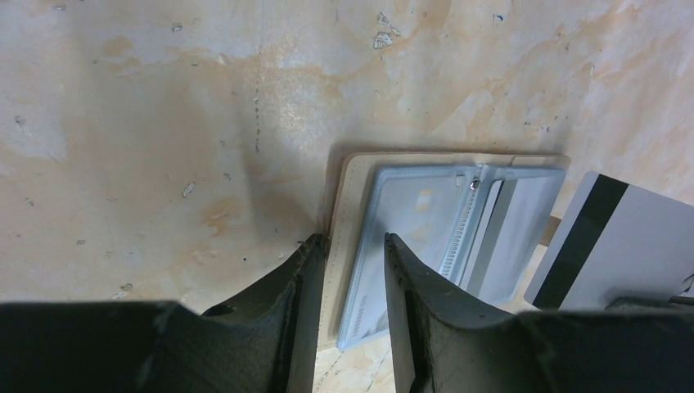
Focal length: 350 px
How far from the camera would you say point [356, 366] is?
I'd say 8.0 inches.
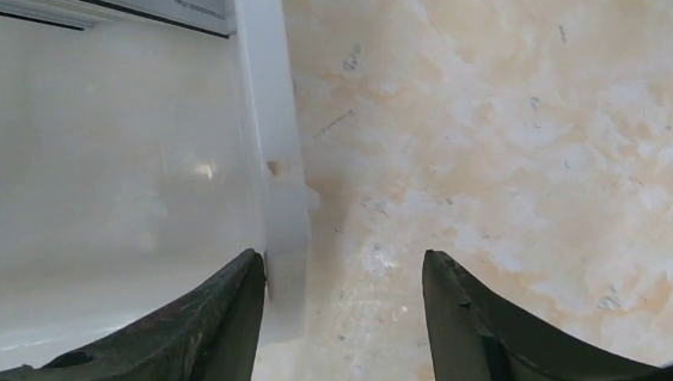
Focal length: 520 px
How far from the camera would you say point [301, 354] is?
I'd say 8.0 inches.
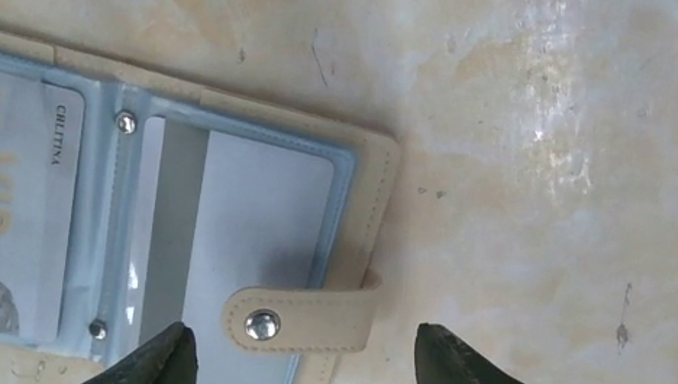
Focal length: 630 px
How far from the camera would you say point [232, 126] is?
I'd say 6.9 inches.
